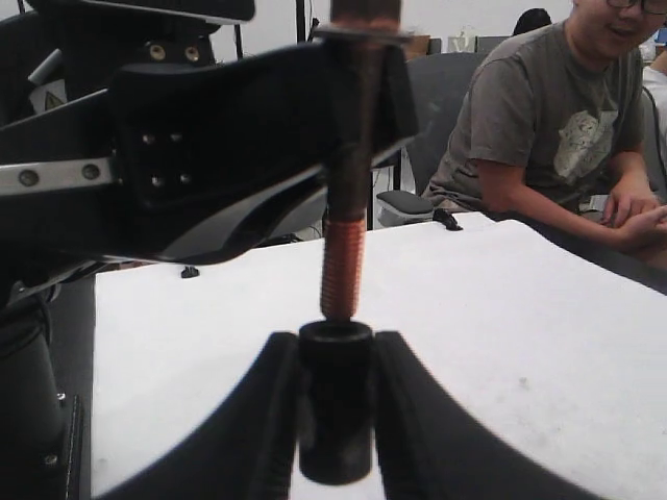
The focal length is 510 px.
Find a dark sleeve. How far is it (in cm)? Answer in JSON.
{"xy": [631, 134], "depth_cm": 102.7}
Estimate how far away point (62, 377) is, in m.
0.462
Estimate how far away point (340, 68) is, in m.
0.109
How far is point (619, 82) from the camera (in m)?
0.950
